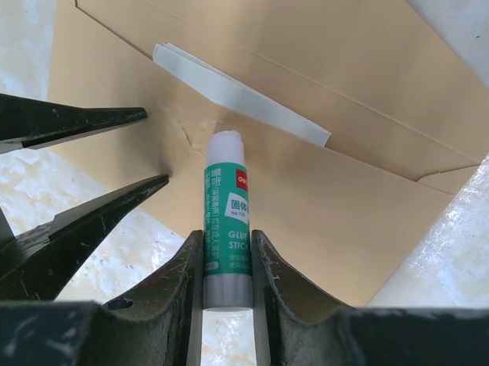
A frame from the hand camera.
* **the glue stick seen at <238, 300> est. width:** 0.7 inches.
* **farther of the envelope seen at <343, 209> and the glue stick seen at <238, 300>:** The envelope.
